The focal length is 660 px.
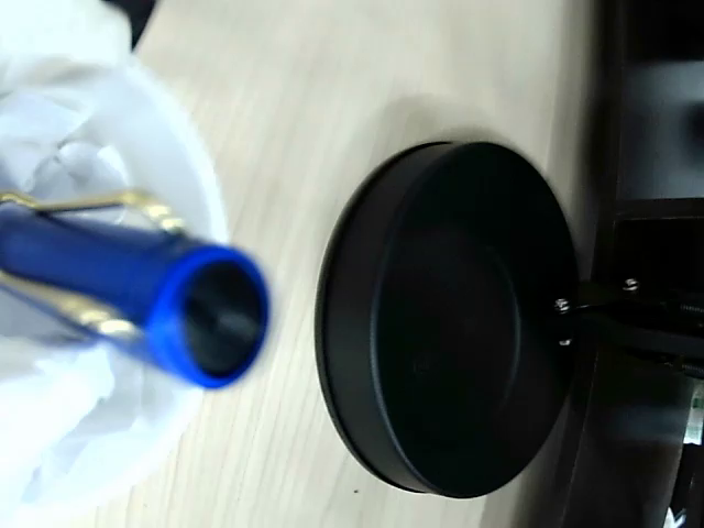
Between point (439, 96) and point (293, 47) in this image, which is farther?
point (439, 96)

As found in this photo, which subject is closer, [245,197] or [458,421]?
[245,197]

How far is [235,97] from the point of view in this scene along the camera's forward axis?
217mm

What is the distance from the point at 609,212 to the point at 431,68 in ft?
0.443

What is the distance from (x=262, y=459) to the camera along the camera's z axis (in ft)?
0.744

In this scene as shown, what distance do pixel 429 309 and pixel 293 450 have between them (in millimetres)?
86

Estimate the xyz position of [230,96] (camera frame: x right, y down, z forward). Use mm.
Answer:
(-53, -64, 216)

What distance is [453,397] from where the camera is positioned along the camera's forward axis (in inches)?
11.49

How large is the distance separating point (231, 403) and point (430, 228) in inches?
4.50

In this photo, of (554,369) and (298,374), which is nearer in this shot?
(298,374)

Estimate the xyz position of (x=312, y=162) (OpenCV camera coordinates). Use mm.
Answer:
(-26, -44, 244)

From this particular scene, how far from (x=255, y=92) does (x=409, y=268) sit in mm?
97

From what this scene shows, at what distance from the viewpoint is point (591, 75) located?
400mm

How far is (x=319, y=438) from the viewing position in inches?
9.69

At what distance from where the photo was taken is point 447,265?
289 millimetres

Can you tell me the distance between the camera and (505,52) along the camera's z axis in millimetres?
330

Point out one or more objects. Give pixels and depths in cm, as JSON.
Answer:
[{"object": "large black round disc", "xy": [452, 319], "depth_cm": 29.2}]

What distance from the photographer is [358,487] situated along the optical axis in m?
0.261
